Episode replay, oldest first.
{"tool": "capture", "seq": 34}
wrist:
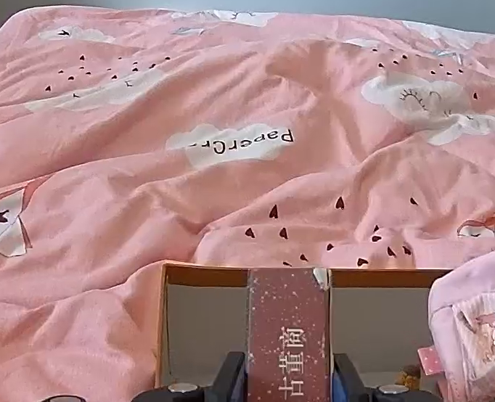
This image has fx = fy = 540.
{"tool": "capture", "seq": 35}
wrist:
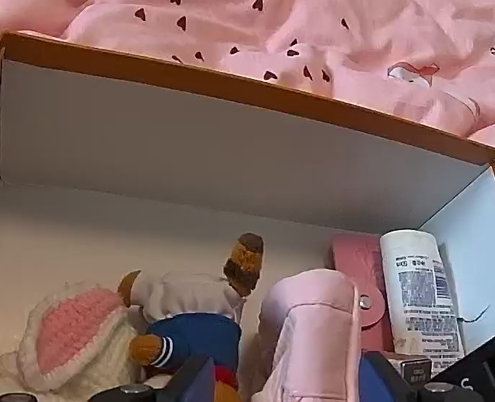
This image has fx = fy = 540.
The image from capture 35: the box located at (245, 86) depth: 26.7 centimetres
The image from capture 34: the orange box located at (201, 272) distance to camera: 35.7 centimetres
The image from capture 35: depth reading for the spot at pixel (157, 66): 25.0 centimetres
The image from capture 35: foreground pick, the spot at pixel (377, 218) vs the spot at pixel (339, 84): the spot at pixel (377, 218)
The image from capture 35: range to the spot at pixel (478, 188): 33.8 centimetres
